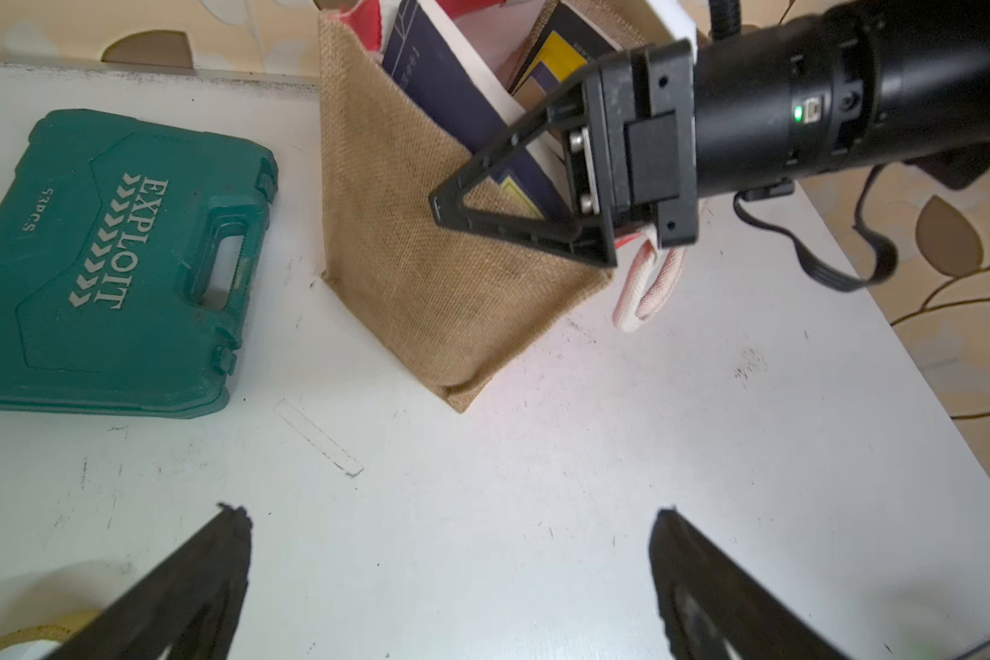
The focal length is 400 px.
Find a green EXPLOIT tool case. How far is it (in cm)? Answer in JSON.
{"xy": [69, 323], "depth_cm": 29.1}
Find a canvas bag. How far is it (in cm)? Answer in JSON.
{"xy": [458, 297], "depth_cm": 25.9}
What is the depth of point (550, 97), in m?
0.153
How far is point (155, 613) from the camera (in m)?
0.065
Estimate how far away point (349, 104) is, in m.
0.232
